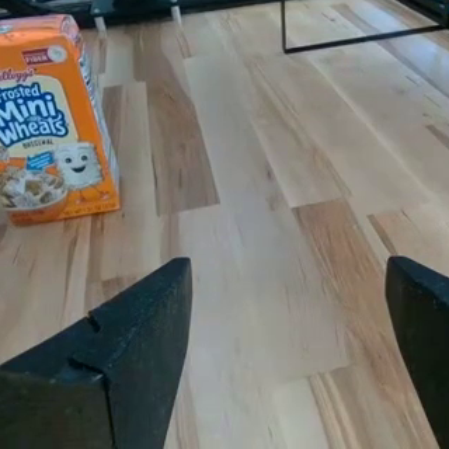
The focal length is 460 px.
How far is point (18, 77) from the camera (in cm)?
25.1
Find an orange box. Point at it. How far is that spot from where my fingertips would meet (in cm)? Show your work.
Where the fingertips would meet: pixel (296, 274), depth ~ 10.9 cm
Orange box: pixel (13, 70), depth ~ 24.9 cm
Ahead = object depth - fingertip depth = 24.9 - 10.9 = 14.0 cm
Right of the fingertips ~ -14.2 cm
Down from the fingertips ~ -8.8 cm
Straight-line distance = sqrt(ahead**2 + right**2 + down**2) = sqrt(14.0**2 + (-14.2)**2 + (-8.8)**2) = 21.8 cm
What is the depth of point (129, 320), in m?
0.073
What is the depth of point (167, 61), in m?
0.530
